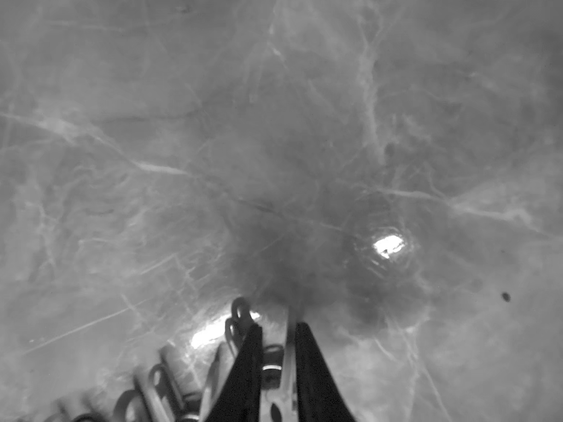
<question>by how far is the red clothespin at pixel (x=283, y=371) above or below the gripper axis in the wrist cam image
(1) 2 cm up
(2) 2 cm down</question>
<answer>2</answer>
